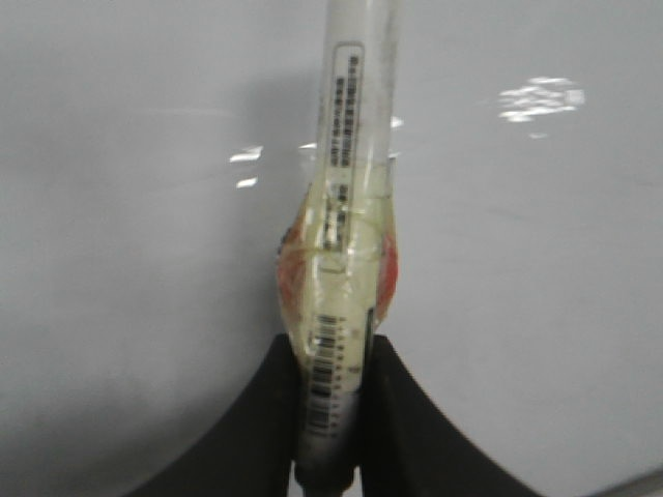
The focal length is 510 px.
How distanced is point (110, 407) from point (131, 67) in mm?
98

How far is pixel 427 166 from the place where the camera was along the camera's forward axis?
0.164m

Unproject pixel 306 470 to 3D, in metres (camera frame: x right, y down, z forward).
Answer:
(-0.005, 0.044, 0.094)

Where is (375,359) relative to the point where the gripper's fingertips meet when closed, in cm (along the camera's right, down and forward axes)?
(0.9, -0.7, -1.6)

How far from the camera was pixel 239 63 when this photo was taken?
0.144 m

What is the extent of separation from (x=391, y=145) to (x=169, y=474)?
4.64 inches

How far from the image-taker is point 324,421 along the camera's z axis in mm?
94

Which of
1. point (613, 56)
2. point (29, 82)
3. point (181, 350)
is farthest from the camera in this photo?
point (613, 56)

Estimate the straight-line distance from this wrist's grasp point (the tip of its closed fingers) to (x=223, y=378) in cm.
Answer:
5.6

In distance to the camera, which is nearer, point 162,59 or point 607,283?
point 162,59

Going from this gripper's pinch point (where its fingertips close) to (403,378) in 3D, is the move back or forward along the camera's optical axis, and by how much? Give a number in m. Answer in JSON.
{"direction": "back", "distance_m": 0.023}

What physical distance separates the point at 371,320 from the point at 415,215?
76 mm

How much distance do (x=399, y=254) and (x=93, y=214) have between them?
9.2 centimetres

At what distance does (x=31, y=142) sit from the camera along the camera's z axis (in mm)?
136

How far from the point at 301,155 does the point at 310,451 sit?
3.40 inches

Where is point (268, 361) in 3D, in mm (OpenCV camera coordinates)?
(-12, 26, 97)

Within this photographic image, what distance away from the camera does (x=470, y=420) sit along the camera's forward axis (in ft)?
0.606

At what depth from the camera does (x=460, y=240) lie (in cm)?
17.2

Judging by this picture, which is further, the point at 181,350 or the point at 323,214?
the point at 181,350

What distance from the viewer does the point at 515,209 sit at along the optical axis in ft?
0.574

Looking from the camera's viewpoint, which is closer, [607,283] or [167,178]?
[167,178]

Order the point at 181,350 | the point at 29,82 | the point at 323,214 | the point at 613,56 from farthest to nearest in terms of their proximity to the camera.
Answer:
the point at 613,56 > the point at 181,350 > the point at 29,82 > the point at 323,214

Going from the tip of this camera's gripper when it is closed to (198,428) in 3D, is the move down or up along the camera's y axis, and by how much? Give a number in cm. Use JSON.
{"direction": "down", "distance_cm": 2.9}

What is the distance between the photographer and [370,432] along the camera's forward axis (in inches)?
3.66

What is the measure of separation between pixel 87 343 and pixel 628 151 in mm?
188

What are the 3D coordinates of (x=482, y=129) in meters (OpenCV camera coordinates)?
(0.049, -0.032, 0.167)

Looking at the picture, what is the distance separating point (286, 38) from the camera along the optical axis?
14.7 centimetres
